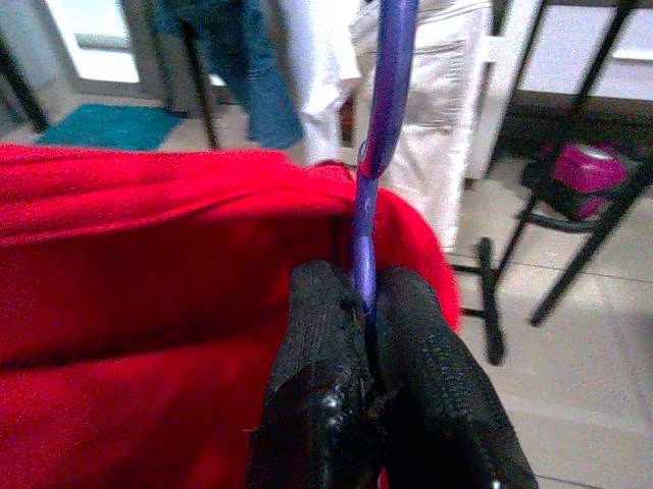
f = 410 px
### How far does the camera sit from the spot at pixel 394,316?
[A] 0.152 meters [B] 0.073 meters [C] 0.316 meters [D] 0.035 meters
B

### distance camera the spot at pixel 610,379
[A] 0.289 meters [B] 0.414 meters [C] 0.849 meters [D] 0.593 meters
C

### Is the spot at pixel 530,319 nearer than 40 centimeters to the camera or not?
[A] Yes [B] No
B

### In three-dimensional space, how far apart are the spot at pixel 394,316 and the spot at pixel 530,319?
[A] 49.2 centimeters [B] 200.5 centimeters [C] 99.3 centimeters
C

